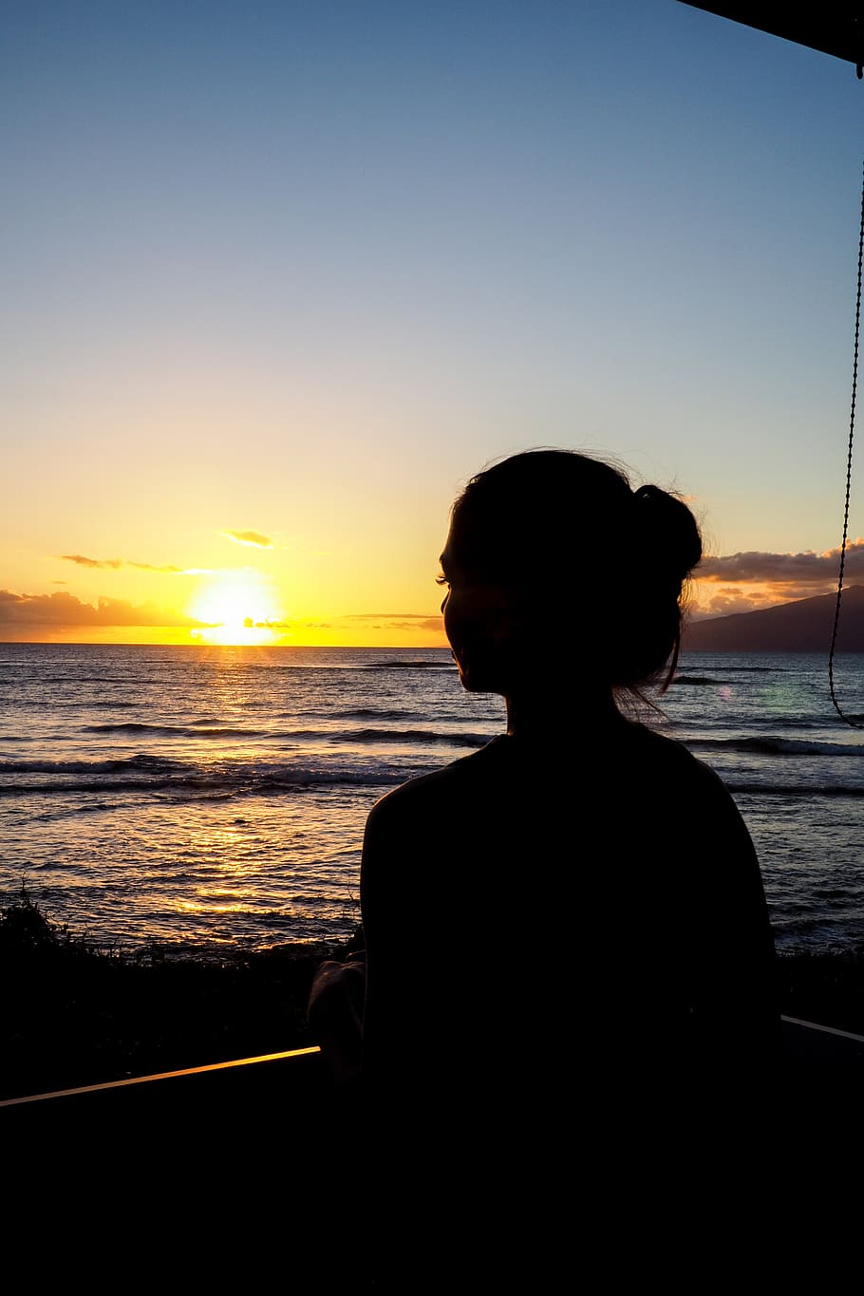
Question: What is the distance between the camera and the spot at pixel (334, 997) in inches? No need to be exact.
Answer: Approximately 44 inches

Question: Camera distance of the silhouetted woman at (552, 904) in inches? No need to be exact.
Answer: Approximately 35 inches

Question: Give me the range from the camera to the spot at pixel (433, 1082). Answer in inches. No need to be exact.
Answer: Approximately 35 inches

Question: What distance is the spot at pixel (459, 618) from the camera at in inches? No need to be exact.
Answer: Approximately 38 inches

